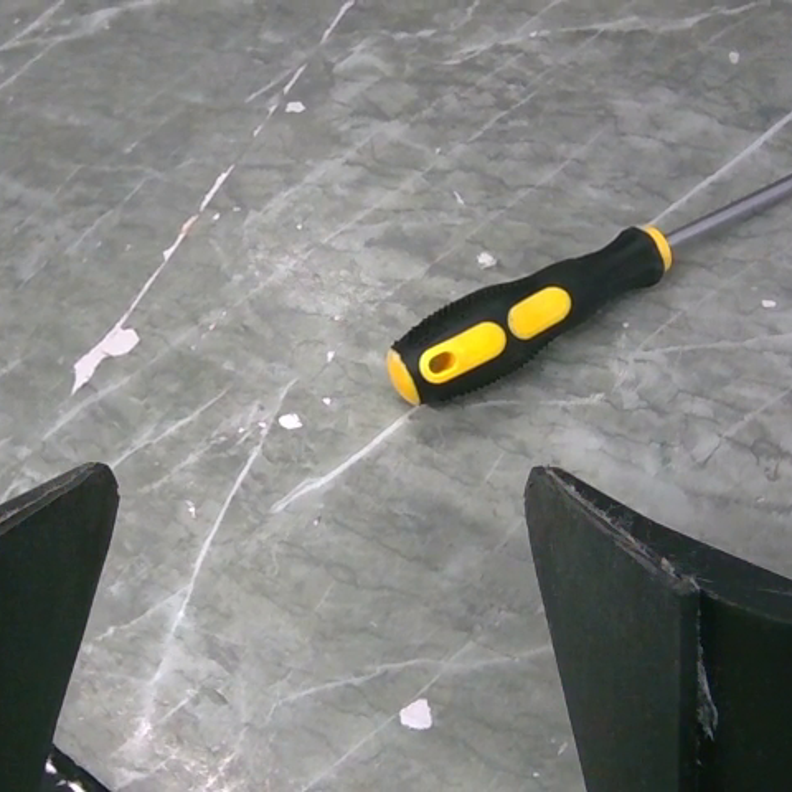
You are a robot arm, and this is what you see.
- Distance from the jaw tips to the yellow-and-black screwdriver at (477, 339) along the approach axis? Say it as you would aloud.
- Eight centimetres.
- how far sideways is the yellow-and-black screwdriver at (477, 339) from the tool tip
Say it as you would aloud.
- Five centimetres to the right.
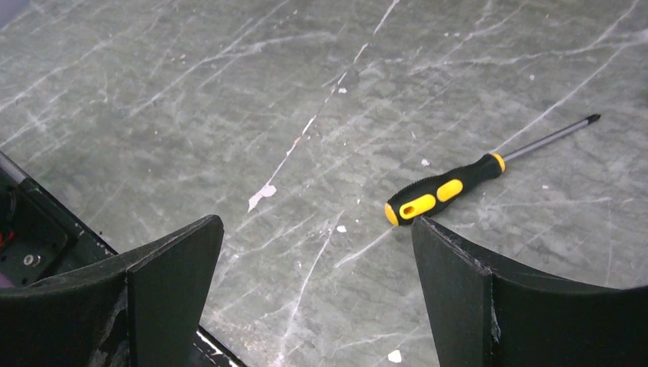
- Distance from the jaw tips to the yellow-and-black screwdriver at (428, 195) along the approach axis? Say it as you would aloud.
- Eight centimetres.
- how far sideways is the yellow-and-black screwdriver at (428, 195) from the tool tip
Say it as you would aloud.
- Eight centimetres to the right.
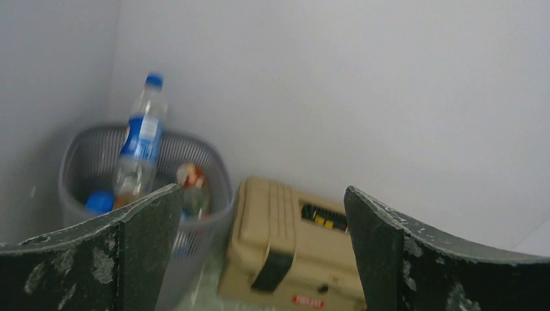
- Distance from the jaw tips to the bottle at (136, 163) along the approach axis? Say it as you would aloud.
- Twenty-one centimetres.
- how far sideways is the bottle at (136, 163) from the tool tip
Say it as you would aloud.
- Twenty-three centimetres to the left.
